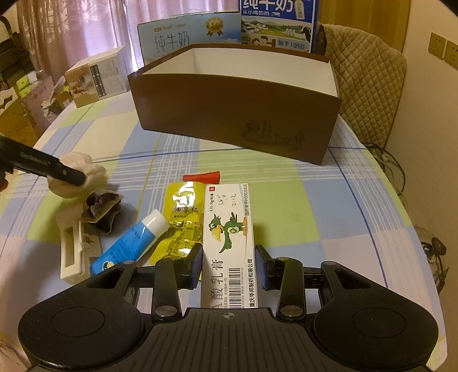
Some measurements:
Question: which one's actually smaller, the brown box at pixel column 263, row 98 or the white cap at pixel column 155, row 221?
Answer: The white cap

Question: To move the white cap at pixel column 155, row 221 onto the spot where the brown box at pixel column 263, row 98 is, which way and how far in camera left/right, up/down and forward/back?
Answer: Right by 124 millimeters / up by 155 millimeters / forward by 37 millimeters

